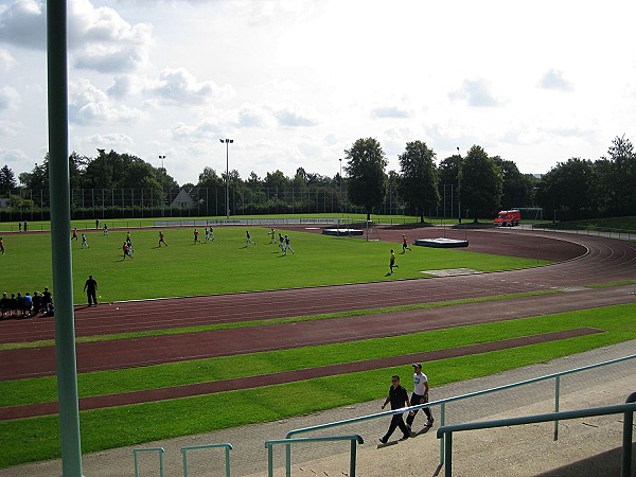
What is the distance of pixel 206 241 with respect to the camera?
65.1 m

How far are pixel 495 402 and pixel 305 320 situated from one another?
16.5 m

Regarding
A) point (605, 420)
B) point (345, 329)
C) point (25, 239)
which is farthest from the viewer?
point (25, 239)

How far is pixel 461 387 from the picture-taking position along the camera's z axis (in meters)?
17.0

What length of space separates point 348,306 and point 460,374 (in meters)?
11.9

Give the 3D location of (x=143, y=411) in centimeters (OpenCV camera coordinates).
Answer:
(-417, 414, 1534)

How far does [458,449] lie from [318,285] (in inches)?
1187

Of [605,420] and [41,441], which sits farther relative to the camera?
[41,441]

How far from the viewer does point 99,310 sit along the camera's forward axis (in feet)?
94.1

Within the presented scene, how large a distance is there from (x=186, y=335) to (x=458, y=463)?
18644 millimetres

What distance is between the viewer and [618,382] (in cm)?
1074

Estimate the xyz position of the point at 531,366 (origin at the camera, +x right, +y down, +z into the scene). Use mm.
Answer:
(6327, 3784, 19000)

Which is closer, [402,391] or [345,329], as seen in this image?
[402,391]

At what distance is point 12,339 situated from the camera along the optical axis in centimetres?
2306

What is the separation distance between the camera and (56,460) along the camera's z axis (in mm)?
12898

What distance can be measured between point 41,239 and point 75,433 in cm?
6762

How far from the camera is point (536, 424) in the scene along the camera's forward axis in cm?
483

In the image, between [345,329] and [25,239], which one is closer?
[345,329]

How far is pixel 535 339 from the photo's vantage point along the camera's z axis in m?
22.6

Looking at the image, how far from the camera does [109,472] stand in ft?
39.8

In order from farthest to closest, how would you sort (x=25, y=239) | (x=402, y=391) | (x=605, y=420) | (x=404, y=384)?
(x=25, y=239)
(x=404, y=384)
(x=402, y=391)
(x=605, y=420)

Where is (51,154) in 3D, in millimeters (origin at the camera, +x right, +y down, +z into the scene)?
(-2213, -700, 5324)

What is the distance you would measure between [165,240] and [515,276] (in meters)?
38.5
